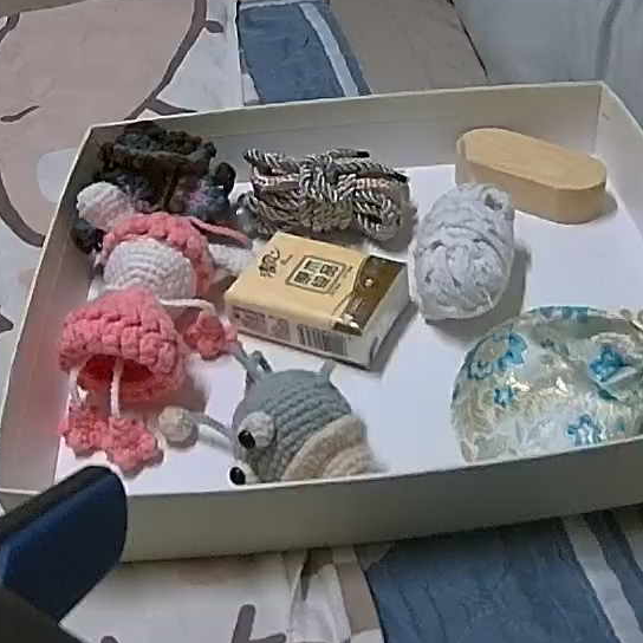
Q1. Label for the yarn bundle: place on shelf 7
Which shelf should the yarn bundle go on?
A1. Shelf 7

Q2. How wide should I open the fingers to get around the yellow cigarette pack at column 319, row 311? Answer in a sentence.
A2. I'd estimate 78 mm.

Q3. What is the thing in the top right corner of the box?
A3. A light wooden oval piece

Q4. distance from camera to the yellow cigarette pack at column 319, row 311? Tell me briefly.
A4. Close to 399 mm.

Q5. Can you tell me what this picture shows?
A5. A shallow white box on patterned fabric holds crocheted toys, bundles of cord and yarn, a small pack, a wooden oval piece and a shiny floral item.

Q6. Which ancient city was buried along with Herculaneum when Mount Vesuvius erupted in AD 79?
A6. Pompeii was buried in that eruption.

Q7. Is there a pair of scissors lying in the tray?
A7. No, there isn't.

